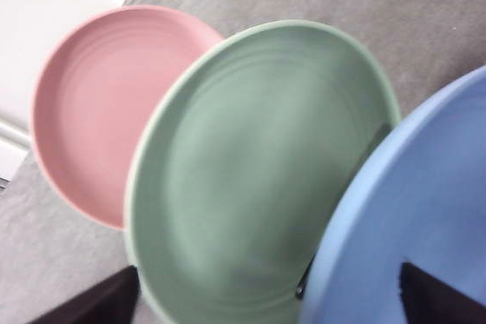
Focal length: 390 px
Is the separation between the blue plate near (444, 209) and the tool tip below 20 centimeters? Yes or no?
yes

